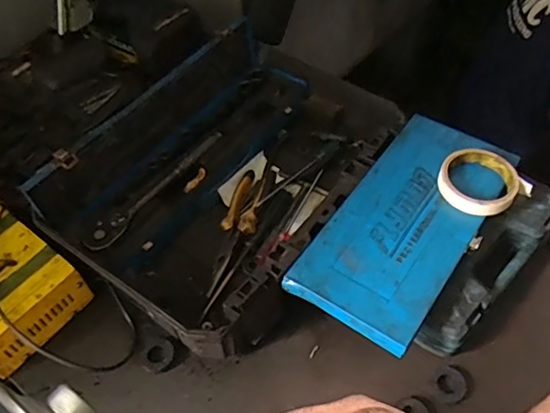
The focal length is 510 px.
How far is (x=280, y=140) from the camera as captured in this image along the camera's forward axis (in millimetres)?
801

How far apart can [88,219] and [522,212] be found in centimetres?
54.6

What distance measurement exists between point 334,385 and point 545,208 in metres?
0.348

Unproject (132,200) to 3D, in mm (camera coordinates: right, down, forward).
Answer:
(-190, -8, 683)

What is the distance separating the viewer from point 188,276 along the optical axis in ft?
2.227

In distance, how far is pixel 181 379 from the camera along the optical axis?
589 mm

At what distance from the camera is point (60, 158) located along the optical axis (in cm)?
61.6

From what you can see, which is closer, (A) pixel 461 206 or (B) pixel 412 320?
(B) pixel 412 320

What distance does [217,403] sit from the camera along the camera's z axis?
1.868ft

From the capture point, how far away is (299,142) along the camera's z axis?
800 millimetres

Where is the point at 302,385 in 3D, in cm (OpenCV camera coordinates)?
(3.2, 20.4, 58.3)

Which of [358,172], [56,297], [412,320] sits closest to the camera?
[412,320]

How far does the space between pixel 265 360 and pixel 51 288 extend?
0.260 m

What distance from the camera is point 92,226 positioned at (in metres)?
0.647

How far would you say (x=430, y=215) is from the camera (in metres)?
0.614

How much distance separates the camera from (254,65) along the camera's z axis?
833 mm

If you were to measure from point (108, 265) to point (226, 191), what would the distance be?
0.632 feet

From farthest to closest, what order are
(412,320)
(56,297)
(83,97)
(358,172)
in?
(83,97)
(358,172)
(56,297)
(412,320)

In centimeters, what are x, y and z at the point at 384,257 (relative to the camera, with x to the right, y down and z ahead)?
(12.3, 5.8, 57.5)

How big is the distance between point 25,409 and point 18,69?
0.807 meters

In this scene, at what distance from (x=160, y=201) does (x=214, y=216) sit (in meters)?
0.076

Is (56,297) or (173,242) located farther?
(173,242)

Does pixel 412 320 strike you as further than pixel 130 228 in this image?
No
